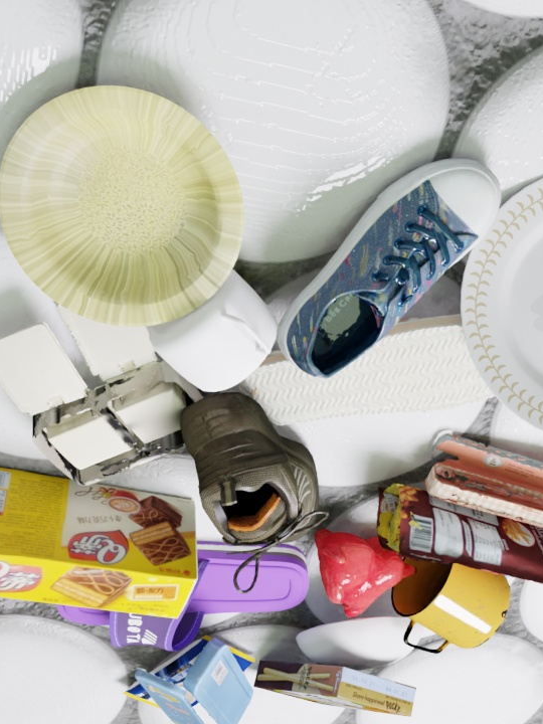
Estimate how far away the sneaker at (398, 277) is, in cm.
76.3
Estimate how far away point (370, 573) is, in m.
0.942
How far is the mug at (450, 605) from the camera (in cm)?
101.9
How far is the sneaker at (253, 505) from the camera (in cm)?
86.2
